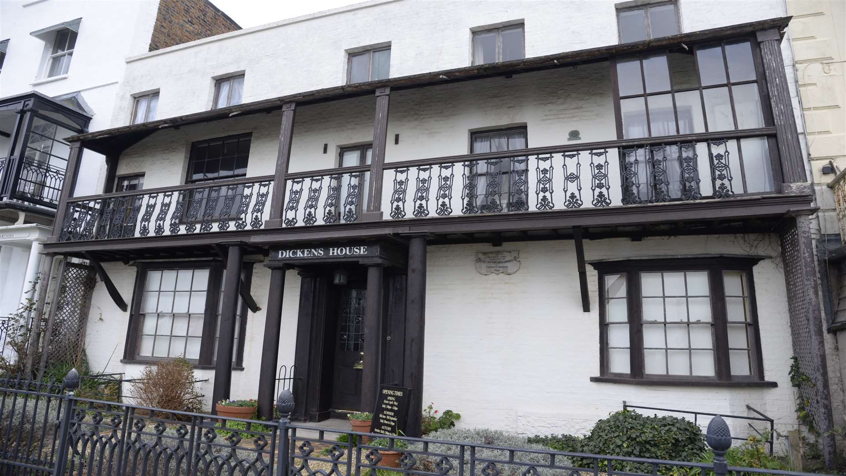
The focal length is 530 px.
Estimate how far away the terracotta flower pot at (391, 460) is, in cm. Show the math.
Opposite edges: (379, 454), (402, 454)
Real span ≈ 29.4 cm
Span in the image = 402 − 379 = 23 px
Depth = focal length × real span ÷ span in the image = 530 × 29.4 ÷ 23 = 677.5 cm
